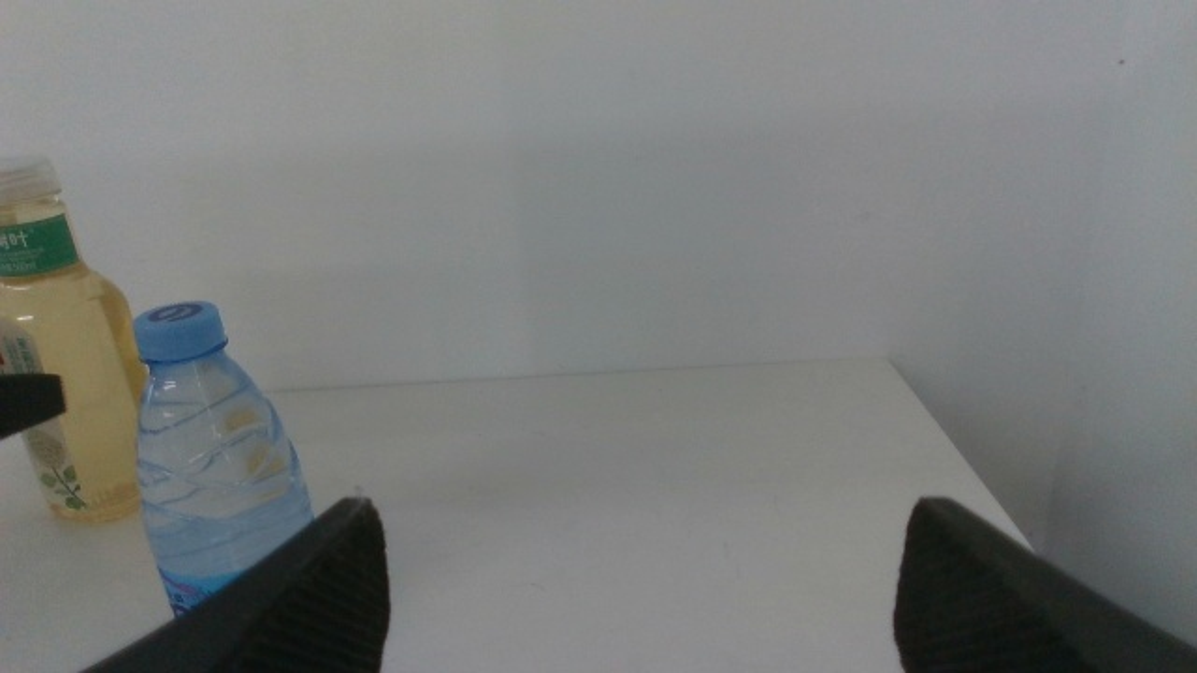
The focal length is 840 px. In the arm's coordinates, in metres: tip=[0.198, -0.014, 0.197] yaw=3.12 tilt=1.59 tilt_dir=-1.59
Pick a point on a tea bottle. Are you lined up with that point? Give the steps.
Tea bottle: pixel (57, 356)
Spot straight below the gripper: below the image
Offset right in the image ≈ -0.305 m
Offset up in the image ≈ 0.323 m
Image right, in the arm's axes = (cos(yaw), sin(yaw)) = (cos(3.12), sin(3.12)) = (-1.000, 0.022)
Image up, in the arm's axes = (-sin(yaw), cos(yaw)) = (-0.022, -1.000)
Move = offset right * image right + offset up * image up = -0.305 * (-1.000, 0.022) + 0.323 * (-0.022, -1.000) = (0.298, -0.330) m
Target = tip + move = (0.198, -0.014) + (0.298, -0.330) = (0.496, -0.344) m
Length of the move = sqrt(0.298^2 + (-0.330)^2) = 0.445 m
Lined up (within 0.02 m)? 0.445 >= 0.02, so no
